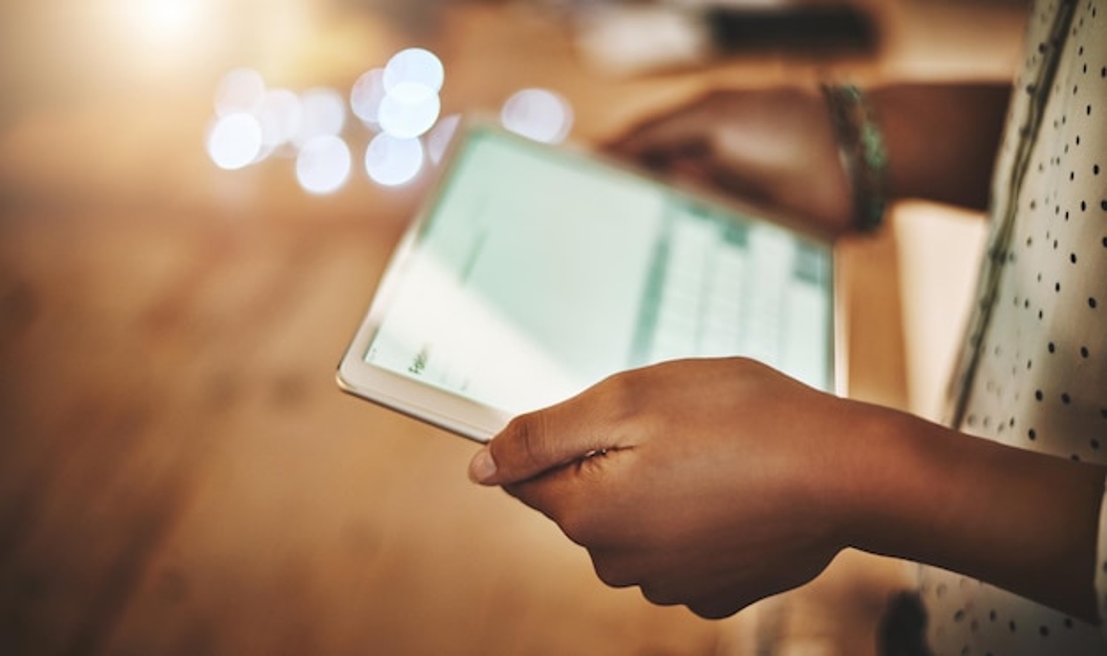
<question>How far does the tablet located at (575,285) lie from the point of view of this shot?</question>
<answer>484 mm.</answer>
